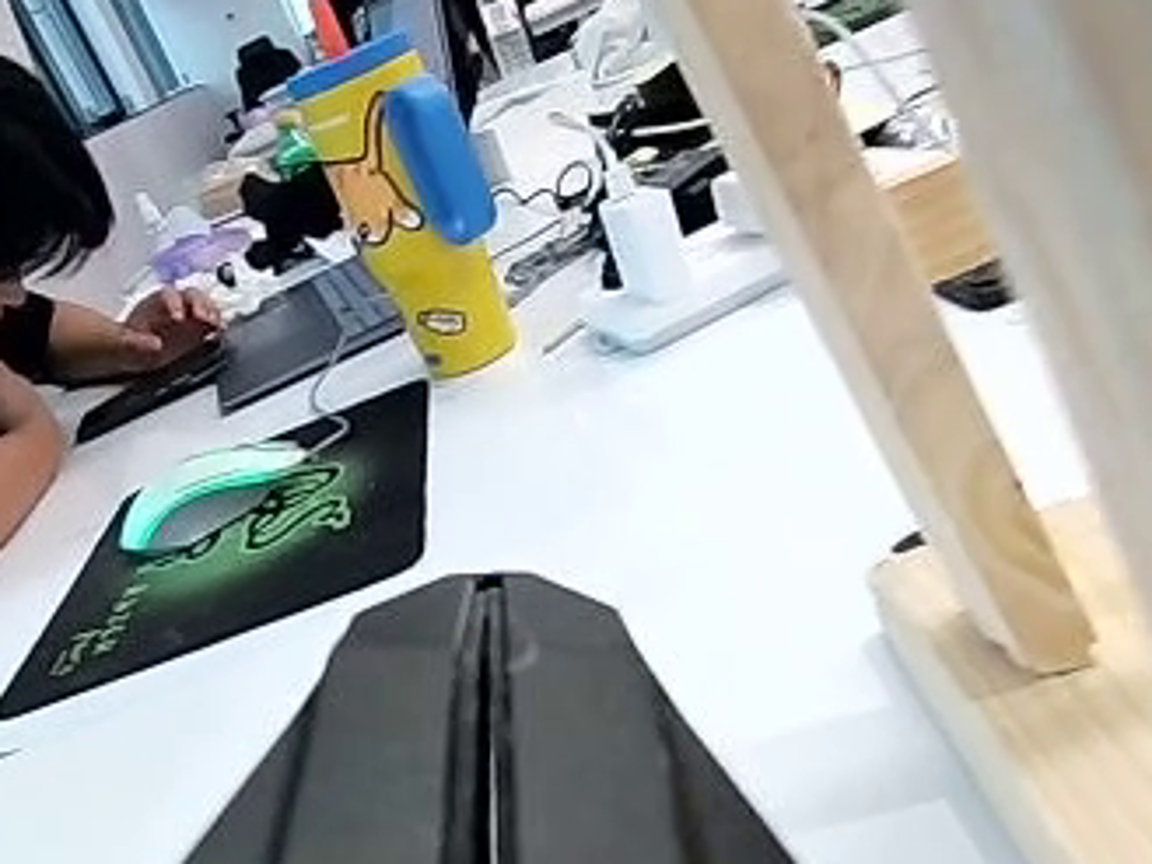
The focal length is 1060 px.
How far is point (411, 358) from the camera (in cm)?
80.3
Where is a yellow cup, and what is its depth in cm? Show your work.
Location: (442, 281)
Edge pixels: (348, 56), (461, 372)
Size in pixels = sqrt((461 - 348)^2 + (372 - 56)^2) = 336 px
True size: about 20.9 cm
Depth = focal length * true size / size in pixels = 1060 * 20.9 / 336 = 65.9 cm
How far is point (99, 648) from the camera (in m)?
0.568
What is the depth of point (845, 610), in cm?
35.3
